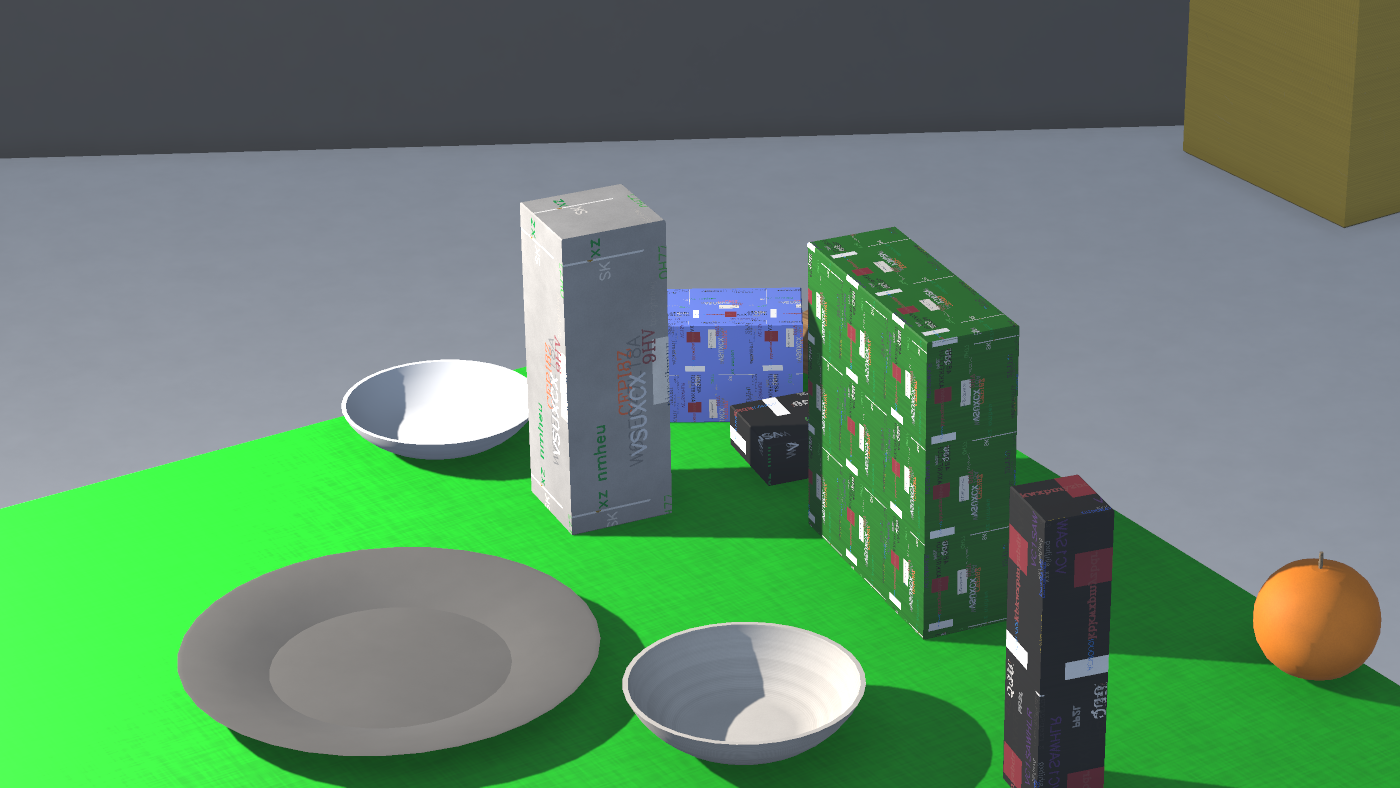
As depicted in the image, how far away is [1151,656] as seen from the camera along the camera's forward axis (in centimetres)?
207.6

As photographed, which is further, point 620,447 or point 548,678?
point 620,447

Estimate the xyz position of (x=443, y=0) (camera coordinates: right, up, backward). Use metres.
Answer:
(-0.382, 0.585, -5.188)

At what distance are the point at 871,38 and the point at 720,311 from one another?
2.93 meters

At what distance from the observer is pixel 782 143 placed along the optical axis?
5.28 metres

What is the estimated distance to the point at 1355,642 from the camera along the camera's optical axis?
2.01 m

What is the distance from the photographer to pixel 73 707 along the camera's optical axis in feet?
6.70

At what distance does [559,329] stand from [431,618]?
19.9 cm

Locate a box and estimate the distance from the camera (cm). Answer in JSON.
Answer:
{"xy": [732, 349], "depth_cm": 234.9}

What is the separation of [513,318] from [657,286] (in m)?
2.54

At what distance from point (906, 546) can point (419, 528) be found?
33.7cm

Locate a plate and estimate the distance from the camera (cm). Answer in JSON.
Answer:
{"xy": [388, 651], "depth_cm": 208.8}

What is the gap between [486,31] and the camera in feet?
17.10

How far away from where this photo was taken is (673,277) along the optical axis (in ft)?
15.82

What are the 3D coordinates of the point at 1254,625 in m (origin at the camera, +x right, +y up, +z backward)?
(0.325, -0.136, -2.044)

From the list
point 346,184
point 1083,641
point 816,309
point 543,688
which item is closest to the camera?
point 1083,641

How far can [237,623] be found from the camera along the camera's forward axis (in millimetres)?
2104

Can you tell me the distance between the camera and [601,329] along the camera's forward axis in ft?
7.14
